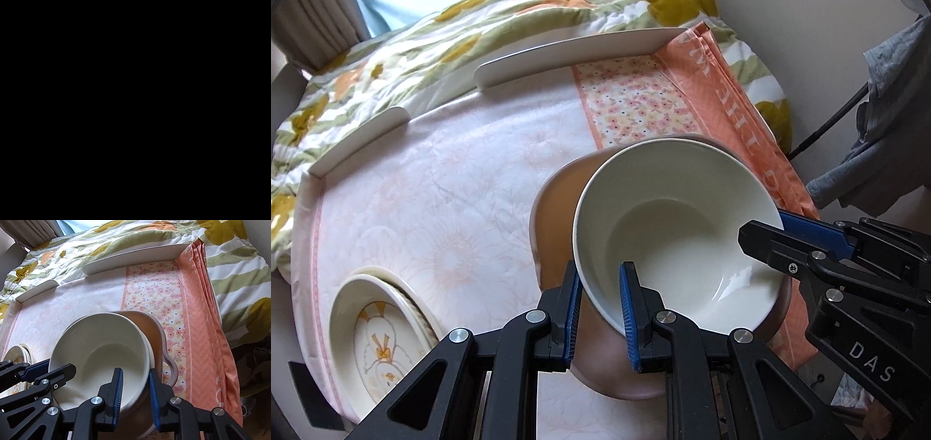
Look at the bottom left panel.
Which object lies further away from the lens, the flowered quilt at x=134, y=235 or the spot at x=57, y=408?
1: the spot at x=57, y=408
2: the flowered quilt at x=134, y=235
Answer: 2
Work out how far the spot at x=70, y=237 is from the camera's viewpoint.
1: 219 inches
2: 126 inches
3: 42 inches
4: 72 inches
Answer: 3
Range to the spot at x=118, y=307?
1: 10 inches
2: 5 inches
Answer: 1
